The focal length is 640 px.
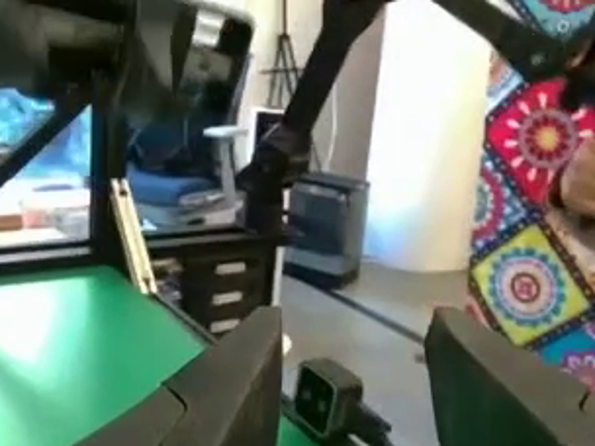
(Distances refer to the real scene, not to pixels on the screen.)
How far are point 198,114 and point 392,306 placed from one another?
9.198 feet

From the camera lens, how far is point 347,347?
2.54 m

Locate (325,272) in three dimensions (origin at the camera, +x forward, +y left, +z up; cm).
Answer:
(329.1, -14.8, -25.8)

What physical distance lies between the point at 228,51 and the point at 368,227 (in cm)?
340.7

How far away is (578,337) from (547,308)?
0.12 meters

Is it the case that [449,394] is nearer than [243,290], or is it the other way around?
[449,394]

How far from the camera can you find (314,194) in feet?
10.66

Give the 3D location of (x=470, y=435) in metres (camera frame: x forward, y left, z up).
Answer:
(0.085, -0.023, -0.029)

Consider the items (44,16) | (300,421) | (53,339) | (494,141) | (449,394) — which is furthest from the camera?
(494,141)

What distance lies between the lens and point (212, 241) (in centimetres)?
89.2

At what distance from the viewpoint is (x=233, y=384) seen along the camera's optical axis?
72 millimetres

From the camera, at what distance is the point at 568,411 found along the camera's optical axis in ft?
0.22

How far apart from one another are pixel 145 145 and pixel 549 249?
5.884 feet

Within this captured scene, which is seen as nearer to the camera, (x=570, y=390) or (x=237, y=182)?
(x=570, y=390)

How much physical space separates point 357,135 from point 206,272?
292.3 centimetres

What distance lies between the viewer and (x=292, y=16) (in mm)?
3578

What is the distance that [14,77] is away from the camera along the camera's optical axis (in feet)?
0.83

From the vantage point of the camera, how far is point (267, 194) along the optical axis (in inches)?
36.88

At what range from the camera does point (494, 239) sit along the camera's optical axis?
206.2 centimetres

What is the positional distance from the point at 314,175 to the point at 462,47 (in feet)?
3.29

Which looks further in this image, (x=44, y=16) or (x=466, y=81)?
(x=466, y=81)

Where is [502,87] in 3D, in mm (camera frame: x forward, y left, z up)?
(1998, -648, 430)

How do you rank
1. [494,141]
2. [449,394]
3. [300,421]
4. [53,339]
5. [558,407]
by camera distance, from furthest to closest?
1. [494,141]
2. [53,339]
3. [300,421]
4. [449,394]
5. [558,407]
